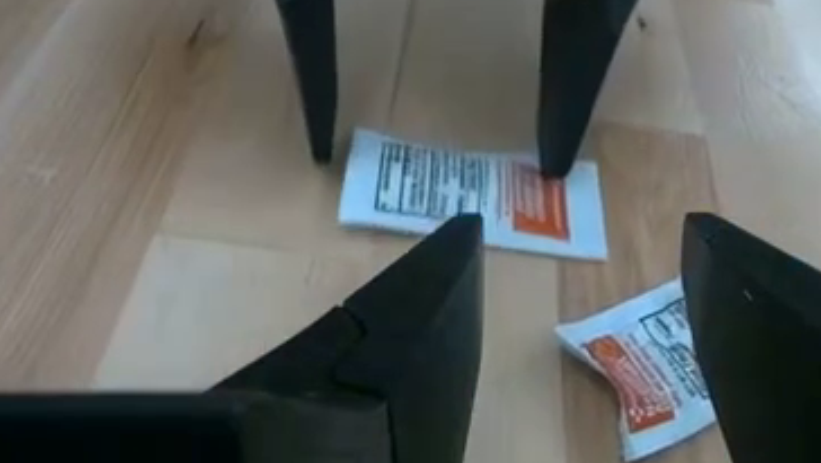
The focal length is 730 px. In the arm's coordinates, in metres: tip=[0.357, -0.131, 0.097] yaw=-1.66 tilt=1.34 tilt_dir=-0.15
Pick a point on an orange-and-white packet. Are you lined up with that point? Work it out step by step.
Orange-and-white packet: at (630, 342)
Spot straight below the gripper: (502, 449)
Error right in the picture ≈ 0.027 m
Error up in the picture ≈ 0.025 m
Picture right, in the arm's axes = (cos(yaw), sin(yaw)) = (cos(-1.66), sin(-1.66)) = (-0.089, -0.996)
Picture up, in the arm's axes = (-sin(yaw), cos(yaw)) = (0.996, -0.089)
Move = error right × picture right + error up × picture up = 0.027 × (-0.089, -0.996) + 0.025 × (0.996, -0.089) = (0.022, -0.029) m
Goal = tip + move = (0.357, -0.131) + (0.022, -0.029) = (0.379, -0.160) m
Length of the move = √(0.022² + (-0.029)²) = 0.036 m
Lined up (within 0.02 m)? 0.036 ≥ 0.02, so no
